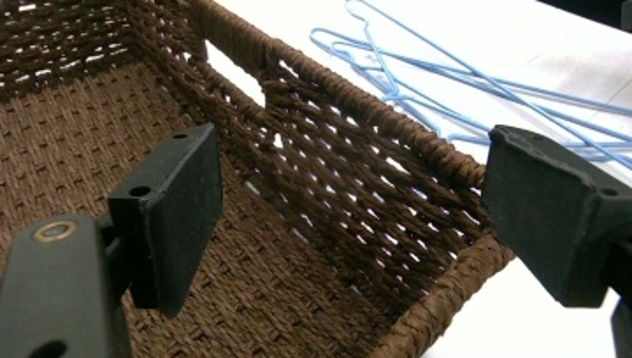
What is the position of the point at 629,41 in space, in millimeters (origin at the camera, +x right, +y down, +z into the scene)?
(406, -179, 478)

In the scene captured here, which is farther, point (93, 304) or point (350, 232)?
point (350, 232)

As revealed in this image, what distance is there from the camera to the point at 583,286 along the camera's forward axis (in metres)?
0.074

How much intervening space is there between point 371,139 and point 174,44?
8.00 inches

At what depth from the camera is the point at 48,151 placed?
286mm

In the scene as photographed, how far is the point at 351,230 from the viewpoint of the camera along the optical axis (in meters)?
0.200

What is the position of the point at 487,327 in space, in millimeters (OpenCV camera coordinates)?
(98, 85, 212)

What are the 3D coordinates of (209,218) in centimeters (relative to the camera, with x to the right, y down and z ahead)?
(-2.9, 1.1, 10.4)

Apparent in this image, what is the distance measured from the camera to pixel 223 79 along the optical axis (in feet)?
0.855

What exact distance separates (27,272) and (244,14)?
1.533 feet

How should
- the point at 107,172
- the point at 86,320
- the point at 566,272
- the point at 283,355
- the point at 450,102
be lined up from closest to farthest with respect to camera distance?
the point at 86,320 → the point at 566,272 → the point at 283,355 → the point at 107,172 → the point at 450,102

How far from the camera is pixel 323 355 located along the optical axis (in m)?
0.194

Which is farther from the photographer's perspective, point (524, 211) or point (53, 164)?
point (53, 164)

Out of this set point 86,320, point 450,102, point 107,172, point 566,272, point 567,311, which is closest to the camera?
point 86,320

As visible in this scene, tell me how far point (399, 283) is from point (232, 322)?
91mm

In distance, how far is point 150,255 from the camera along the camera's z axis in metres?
0.076

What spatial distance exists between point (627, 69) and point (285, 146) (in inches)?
17.50

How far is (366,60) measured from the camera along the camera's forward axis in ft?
1.352

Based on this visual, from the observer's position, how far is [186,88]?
0.986ft

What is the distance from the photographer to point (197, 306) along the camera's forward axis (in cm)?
20.9

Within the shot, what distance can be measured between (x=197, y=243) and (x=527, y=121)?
13.79 inches

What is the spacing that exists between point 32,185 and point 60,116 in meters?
0.076
